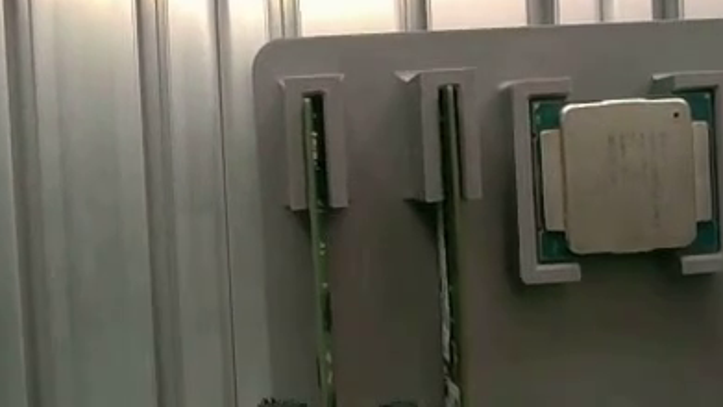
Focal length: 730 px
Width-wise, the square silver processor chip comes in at 4 centimeters.
